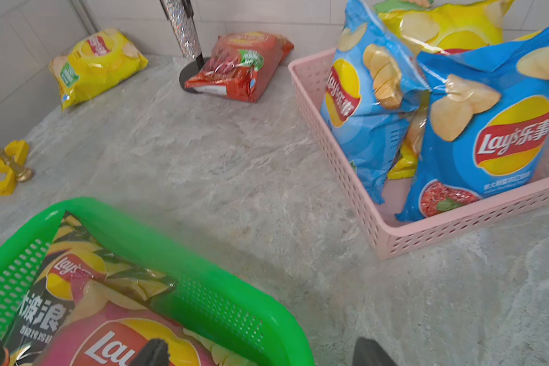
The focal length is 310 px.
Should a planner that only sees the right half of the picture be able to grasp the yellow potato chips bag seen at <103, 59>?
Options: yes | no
no
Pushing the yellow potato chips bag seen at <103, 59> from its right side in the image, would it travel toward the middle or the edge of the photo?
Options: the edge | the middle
the edge
